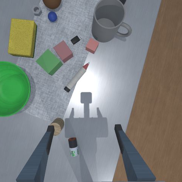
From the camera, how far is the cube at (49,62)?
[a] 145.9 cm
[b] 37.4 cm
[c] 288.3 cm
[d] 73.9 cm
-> b
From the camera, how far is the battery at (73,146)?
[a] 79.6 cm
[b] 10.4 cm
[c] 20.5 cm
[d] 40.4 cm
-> d
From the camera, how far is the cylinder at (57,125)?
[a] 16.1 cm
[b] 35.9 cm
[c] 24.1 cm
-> b
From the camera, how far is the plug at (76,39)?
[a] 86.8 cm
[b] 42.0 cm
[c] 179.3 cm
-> b
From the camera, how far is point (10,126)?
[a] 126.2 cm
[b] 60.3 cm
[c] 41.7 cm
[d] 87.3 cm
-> c
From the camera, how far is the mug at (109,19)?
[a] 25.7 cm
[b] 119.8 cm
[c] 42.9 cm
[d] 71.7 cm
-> c
